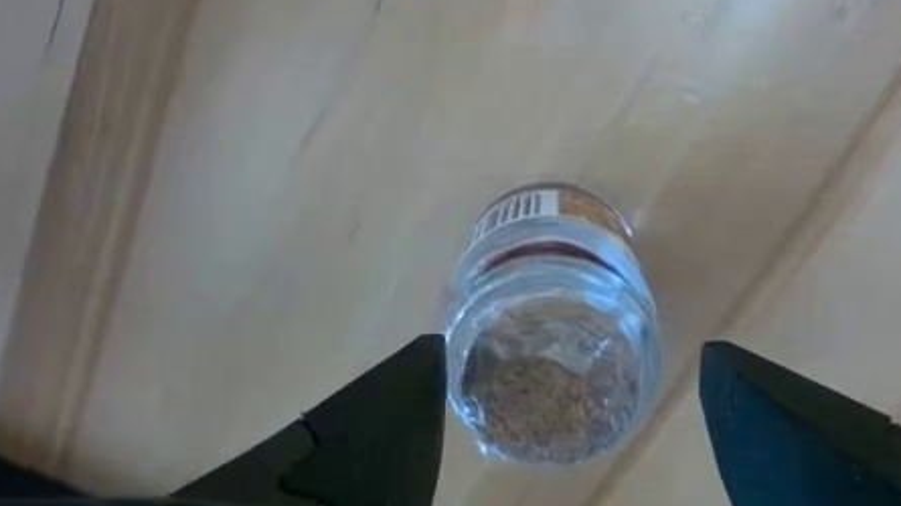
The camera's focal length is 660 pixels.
| the spice jar seen at <553, 318> separation from fingertips | 1.4 cm |
